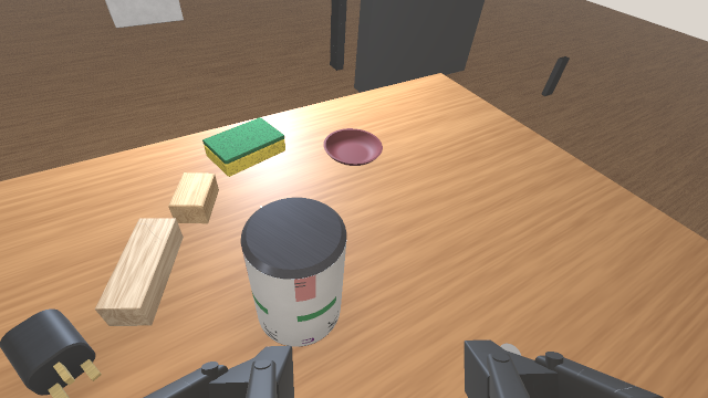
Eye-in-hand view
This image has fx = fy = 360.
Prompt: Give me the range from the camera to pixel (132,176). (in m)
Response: 0.44

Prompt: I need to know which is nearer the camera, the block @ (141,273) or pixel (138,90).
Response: block @ (141,273)

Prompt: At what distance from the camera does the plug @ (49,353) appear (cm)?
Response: 25

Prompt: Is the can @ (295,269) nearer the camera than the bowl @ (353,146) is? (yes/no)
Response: Yes

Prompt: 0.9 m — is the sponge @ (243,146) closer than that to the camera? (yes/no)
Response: Yes

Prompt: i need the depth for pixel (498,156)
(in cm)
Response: 52

